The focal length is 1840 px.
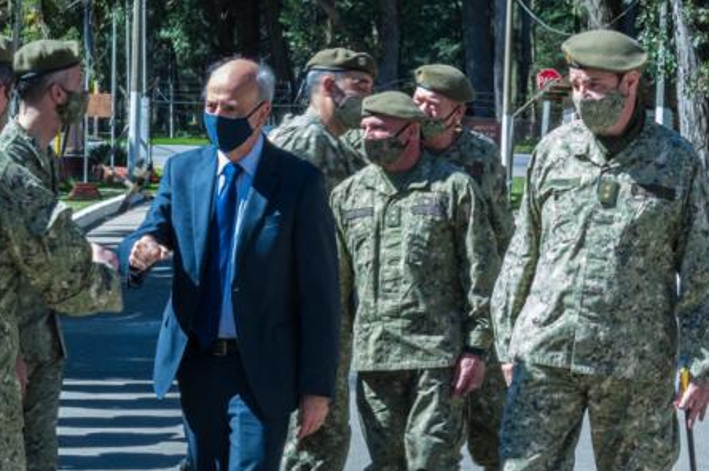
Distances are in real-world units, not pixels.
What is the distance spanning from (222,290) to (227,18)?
5447 centimetres

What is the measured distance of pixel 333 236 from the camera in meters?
6.06

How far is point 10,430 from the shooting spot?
513 centimetres

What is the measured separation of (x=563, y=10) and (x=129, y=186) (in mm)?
33132

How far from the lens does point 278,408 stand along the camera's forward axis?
5.90 metres

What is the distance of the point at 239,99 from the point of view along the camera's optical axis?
5939mm

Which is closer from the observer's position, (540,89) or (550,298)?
(550,298)

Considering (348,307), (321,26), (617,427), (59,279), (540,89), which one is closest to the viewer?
(59,279)

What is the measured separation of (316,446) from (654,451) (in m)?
1.93

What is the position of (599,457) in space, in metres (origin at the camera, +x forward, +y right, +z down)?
(6.31, 0.83, 0.76)

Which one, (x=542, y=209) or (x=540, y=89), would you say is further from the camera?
(x=540, y=89)

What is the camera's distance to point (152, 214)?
20.1 feet

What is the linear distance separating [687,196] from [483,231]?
1.05 m

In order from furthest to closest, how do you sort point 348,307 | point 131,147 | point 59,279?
point 131,147 > point 348,307 > point 59,279

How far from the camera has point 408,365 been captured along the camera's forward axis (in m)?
7.04

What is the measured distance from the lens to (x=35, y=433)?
21.4 ft

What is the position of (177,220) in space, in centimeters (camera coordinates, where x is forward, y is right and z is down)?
(602, -58, -5)

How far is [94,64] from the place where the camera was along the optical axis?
58.0m

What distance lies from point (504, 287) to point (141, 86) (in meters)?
35.8

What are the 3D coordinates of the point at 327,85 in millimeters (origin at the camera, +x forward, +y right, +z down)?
(7915, -117, -648)

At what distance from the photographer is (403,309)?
708cm

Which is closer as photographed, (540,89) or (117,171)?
(540,89)

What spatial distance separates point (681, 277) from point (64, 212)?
225cm
